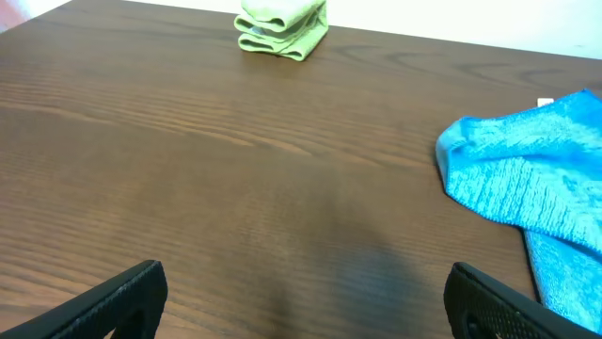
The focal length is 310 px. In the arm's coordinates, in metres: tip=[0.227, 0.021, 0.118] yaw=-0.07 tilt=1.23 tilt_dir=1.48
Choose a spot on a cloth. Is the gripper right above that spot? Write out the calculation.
Cloth: pixel (283, 26)
Spot straight below the gripper: below the picture
Offset right in the picture ≈ -0.026 m
Offset up in the picture ≈ 0.402 m
Picture right, in the arm's axes = (cos(yaw), sin(yaw)) = (cos(-0.07), sin(-0.07)) = (0.998, -0.070)
Picture up, in the arm's axes = (-sin(yaw), cos(yaw)) = (0.070, 0.998)
Move = offset right × picture right + offset up × picture up = -0.026 × (0.998, -0.070) + 0.402 × (0.070, 0.998) = (0.002, 0.403) m
Goal = tip + move = (0.227, 0.021) + (0.002, 0.403) = (0.229, 0.424) m
Distance to move = √(0.002² + 0.403²) = 0.403 m
Lined up (within 0.02 m)? 0.403 ≥ 0.02, so no
